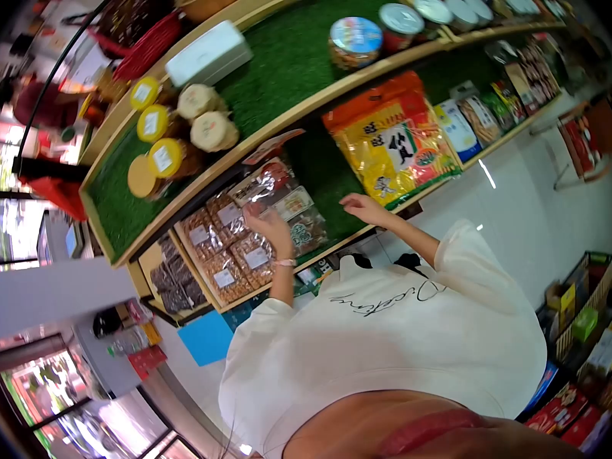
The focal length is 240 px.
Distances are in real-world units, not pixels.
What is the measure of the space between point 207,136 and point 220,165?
117 millimetres

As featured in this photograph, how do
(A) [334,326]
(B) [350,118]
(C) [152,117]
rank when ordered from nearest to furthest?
(A) [334,326] → (C) [152,117] → (B) [350,118]

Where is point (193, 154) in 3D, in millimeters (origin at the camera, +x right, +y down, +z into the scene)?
(-221, -147, 404)

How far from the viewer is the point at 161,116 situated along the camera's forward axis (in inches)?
13.28

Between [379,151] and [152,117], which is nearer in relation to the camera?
[152,117]

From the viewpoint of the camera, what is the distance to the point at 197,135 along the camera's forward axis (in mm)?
360

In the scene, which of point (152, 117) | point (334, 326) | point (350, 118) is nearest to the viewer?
point (334, 326)

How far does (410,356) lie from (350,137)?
71.6 cm

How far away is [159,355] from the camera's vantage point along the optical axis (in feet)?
5.78

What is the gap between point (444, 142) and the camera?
0.70 m

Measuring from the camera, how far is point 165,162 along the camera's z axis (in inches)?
13.88

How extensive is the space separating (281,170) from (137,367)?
2.41 meters

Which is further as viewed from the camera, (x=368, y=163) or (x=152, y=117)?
(x=368, y=163)

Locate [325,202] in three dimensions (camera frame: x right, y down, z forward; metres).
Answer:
(0.070, -0.096, 0.849)

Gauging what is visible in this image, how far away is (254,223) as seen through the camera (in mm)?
540

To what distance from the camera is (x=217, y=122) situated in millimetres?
356

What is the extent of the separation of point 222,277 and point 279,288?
1.551ft

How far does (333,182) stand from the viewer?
0.83 m

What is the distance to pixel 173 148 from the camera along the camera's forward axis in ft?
1.16

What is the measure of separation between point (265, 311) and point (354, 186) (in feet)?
1.84

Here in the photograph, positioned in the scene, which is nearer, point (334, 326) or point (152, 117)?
point (334, 326)

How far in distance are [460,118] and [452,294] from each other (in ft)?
2.84

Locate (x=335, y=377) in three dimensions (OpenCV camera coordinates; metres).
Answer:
(0.028, 0.141, 0.190)
